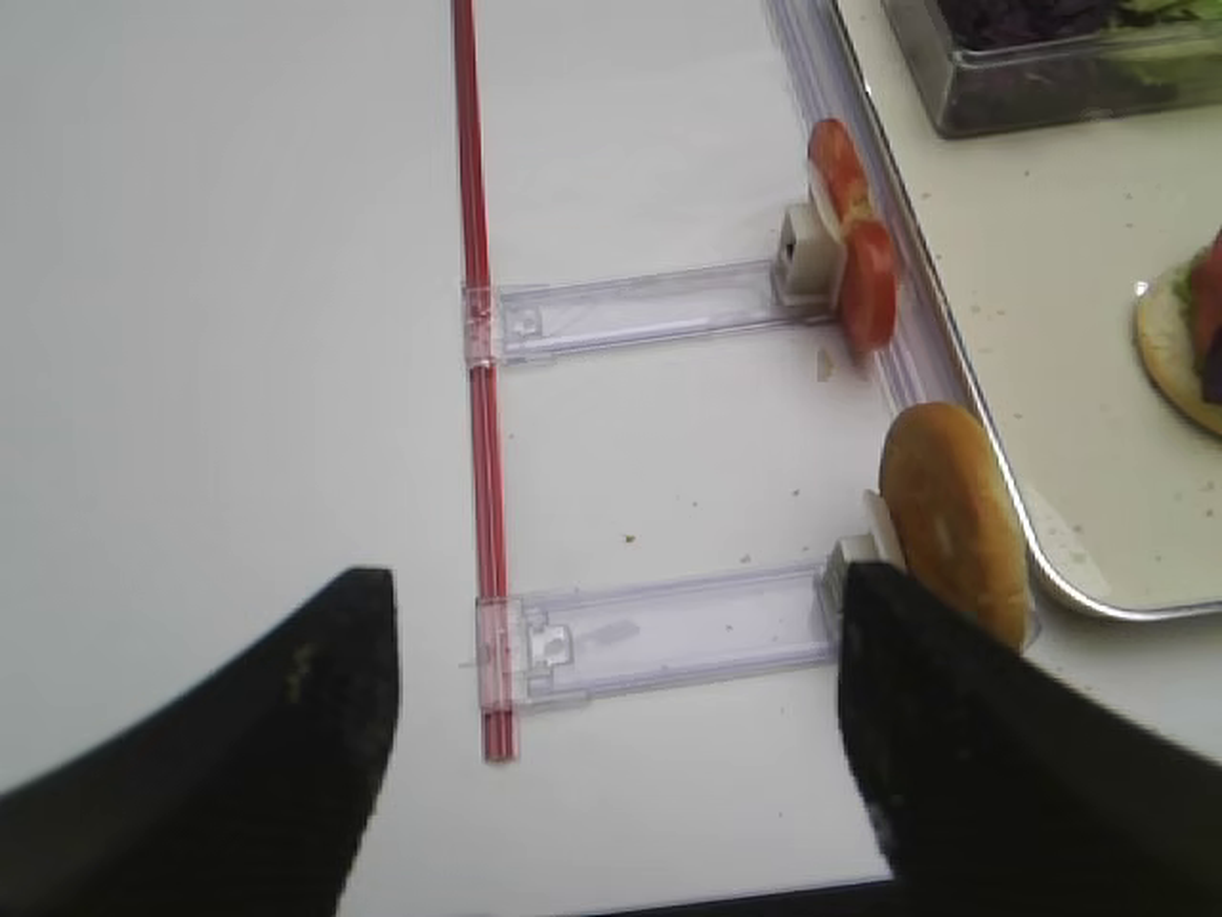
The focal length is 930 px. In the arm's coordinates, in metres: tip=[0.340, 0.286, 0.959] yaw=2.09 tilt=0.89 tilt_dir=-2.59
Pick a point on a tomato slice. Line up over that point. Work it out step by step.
Tomato slice: pixel (871, 276)
Where the gripper would land: (633, 821)
Error right in the image ~ 0.089 m
Error up in the image ~ 0.172 m
Image right, in the arm's axes = (cos(yaw), sin(yaw)) = (cos(2.09), sin(2.09)) = (-0.496, 0.868)
Image up, in the arm's axes = (-sin(yaw), cos(yaw)) = (-0.868, -0.496)
Move = error right * image right + error up * image up = 0.089 * (-0.496, 0.868) + 0.172 * (-0.868, -0.496) = (-0.193, -0.008) m
Target = tip + move = (0.340, 0.286) + (-0.193, -0.008) = (0.147, 0.278) m
Length of the move = sqrt((-0.193)**2 + (-0.008)**2) = 0.193 m
Lined up before the move (within 0.02 m)? 0.193 >= 0.02, so no
